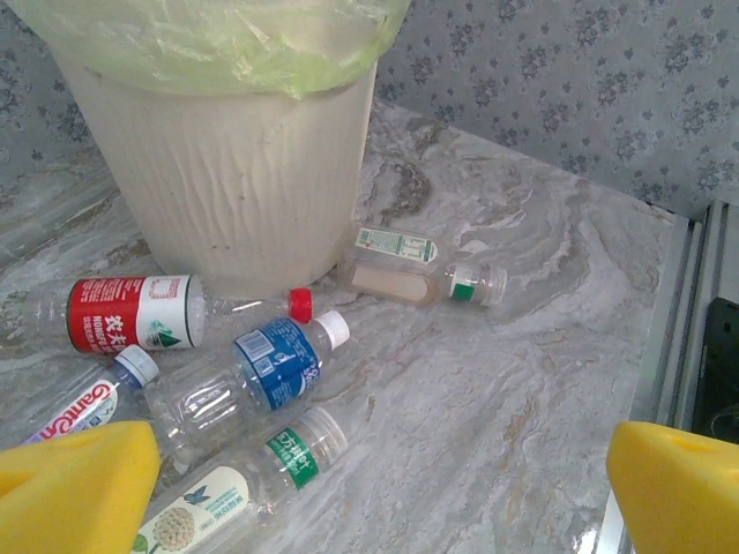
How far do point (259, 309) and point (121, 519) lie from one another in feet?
1.19

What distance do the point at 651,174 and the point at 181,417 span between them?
0.69 m

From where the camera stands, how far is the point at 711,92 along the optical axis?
22.33 inches

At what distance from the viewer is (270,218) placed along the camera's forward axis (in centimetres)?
36.4

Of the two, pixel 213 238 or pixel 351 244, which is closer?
pixel 213 238

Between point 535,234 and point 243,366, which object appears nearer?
point 243,366

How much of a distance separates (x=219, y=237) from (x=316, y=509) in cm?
22.3

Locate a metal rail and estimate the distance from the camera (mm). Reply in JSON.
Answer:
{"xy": [681, 346], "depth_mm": 461}

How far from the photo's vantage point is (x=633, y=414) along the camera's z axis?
1.322 ft

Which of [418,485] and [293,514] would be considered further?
[418,485]

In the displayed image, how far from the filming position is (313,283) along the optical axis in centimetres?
46.8

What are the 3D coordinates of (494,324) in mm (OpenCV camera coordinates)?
(120, 47, 454)

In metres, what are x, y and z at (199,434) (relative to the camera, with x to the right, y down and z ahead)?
(-0.120, 0.107, 0.308)

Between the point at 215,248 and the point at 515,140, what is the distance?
1.818 ft

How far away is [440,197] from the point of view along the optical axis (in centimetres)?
58.1

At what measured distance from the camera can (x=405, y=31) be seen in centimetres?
73.4

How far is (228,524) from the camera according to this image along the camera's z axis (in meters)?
0.27

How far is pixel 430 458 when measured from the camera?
359 millimetres
